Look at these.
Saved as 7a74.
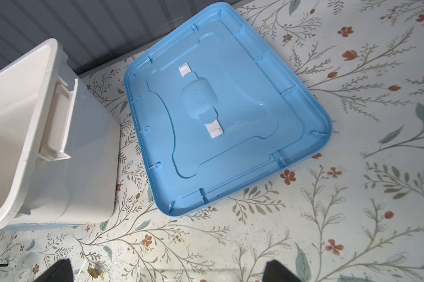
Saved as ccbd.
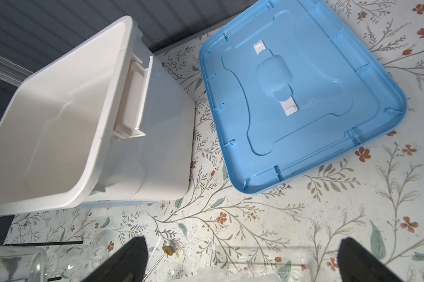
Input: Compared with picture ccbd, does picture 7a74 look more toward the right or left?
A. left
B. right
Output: B
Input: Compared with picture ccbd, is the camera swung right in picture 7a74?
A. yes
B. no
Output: A
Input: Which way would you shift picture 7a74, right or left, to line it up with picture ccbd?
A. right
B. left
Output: A
